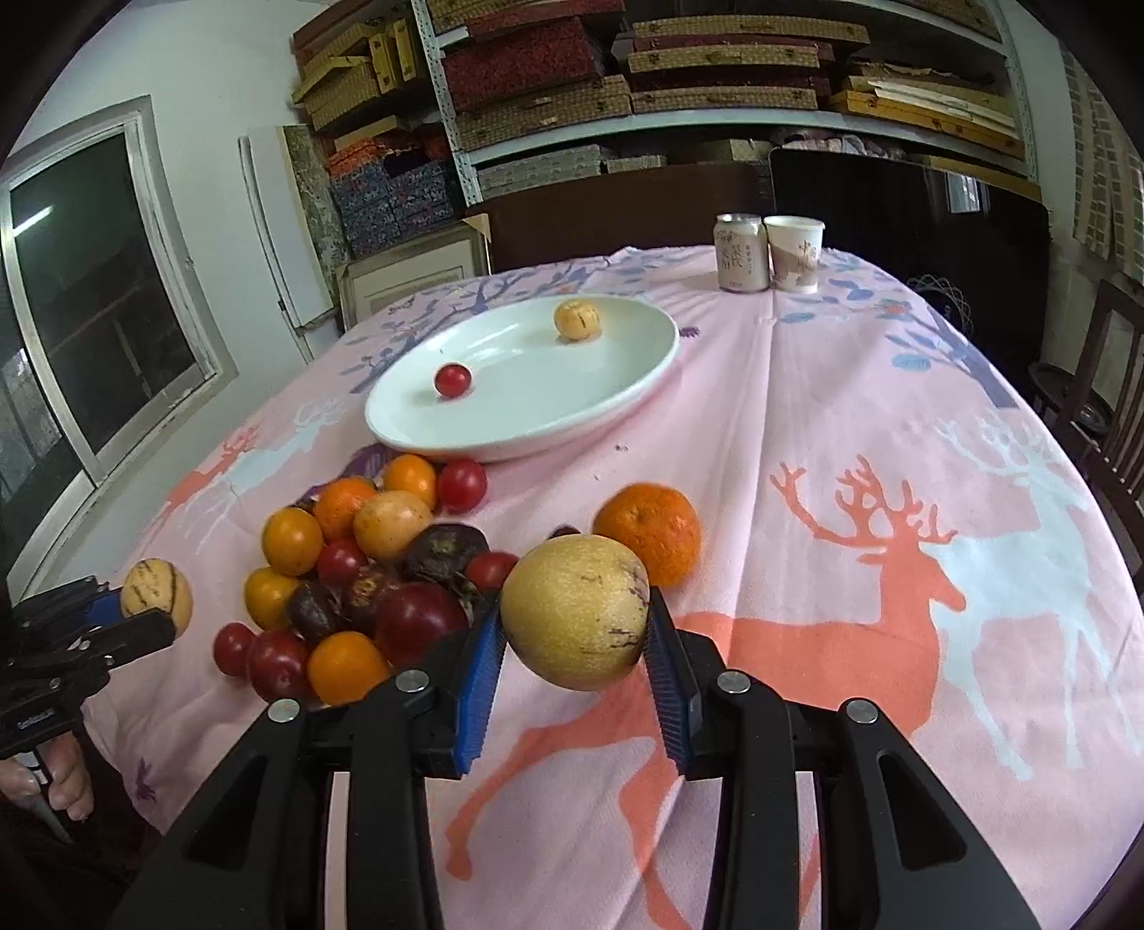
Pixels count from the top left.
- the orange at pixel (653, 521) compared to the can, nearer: the orange
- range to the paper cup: 38.4 centimetres
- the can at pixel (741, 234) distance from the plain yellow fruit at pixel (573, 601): 47.9 centimetres
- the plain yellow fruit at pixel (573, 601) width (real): 3.6 centimetres
